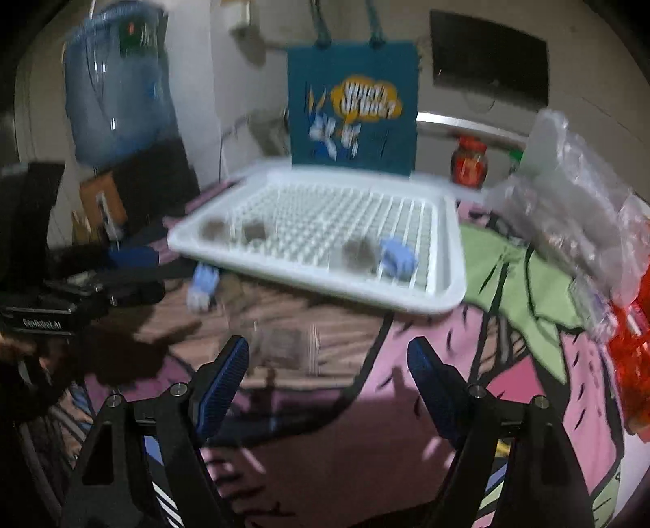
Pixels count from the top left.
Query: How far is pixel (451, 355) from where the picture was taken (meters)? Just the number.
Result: 0.165
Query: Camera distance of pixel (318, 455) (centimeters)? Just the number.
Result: 11.9
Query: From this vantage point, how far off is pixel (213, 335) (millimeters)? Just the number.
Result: 190
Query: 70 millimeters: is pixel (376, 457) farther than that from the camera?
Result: yes
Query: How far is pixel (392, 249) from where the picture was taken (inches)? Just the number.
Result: 8.3
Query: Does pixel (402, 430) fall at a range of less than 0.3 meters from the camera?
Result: yes
